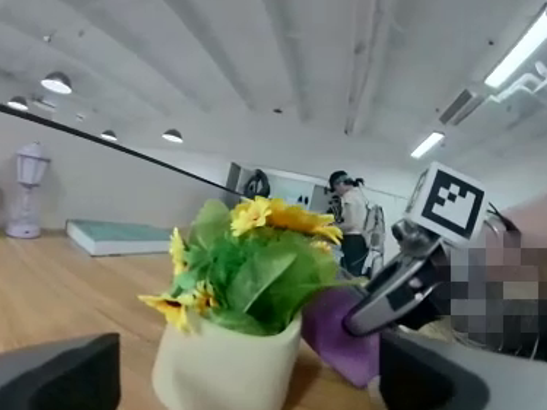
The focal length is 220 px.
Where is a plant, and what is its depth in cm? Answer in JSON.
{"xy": [248, 266], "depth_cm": 14.3}
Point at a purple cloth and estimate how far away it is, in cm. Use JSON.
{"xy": [352, 356], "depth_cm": 19.4}
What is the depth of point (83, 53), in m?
2.85
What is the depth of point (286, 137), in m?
5.44
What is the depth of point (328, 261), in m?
0.16
